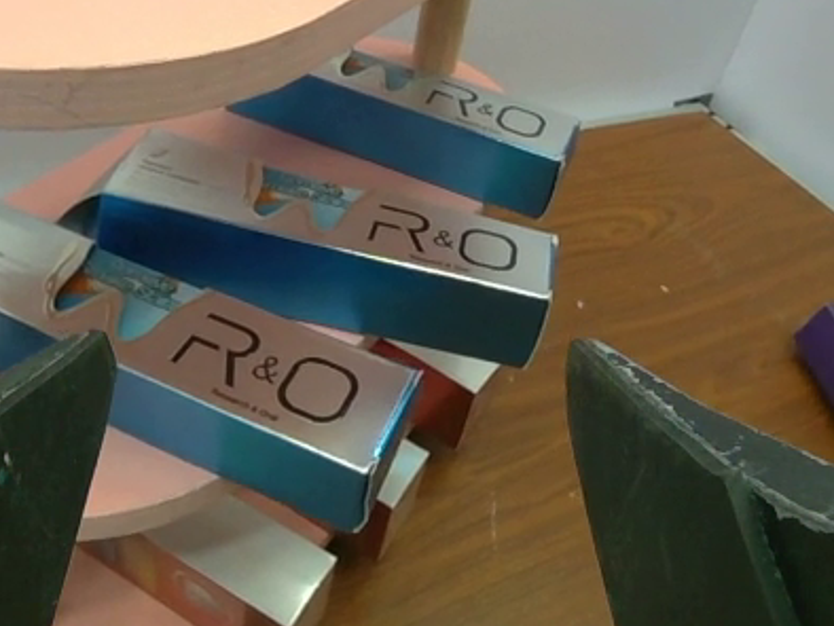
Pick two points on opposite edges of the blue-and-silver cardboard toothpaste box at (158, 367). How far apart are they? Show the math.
Real size ~ 5.5 cm
Opposite edges: (131, 435), (192, 288)
Size in pixels = sqrt((192 - 131)**2 + (435 - 288)**2) = 159 px
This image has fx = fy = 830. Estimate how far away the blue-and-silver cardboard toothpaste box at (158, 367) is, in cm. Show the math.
Depth = focal length * real size / size in pixels = 830 * 5.5 / 159 = 28.7 cm
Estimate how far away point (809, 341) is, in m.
0.65
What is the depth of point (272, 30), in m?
0.19
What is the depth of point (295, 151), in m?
0.44
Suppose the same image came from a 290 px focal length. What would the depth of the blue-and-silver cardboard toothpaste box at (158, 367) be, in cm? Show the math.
Depth = focal length * real size / size in pixels = 290 * 5.5 / 159 = 10.0 cm
